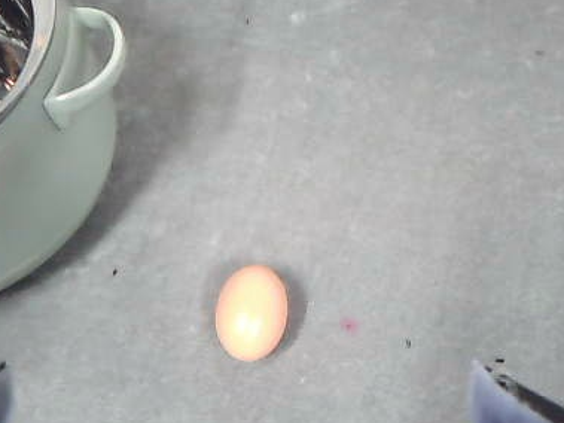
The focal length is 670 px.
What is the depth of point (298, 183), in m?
0.464
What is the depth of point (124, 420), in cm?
40.0
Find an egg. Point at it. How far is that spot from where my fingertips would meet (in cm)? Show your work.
Where the fingertips would meet: pixel (255, 380), depth ~ 13.4 cm
Egg: pixel (252, 312), depth ~ 38.5 cm
Ahead = object depth - fingertip depth = 38.5 - 13.4 = 25.1 cm
Right of the fingertips ~ -0.2 cm
Down from the fingertips ~ 0.9 cm
Straight-line distance = sqrt(ahead**2 + right**2 + down**2) = sqrt(25.1**2 + (-0.2)**2 + 0.9**2) = 25.1 cm
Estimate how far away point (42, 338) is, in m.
0.429
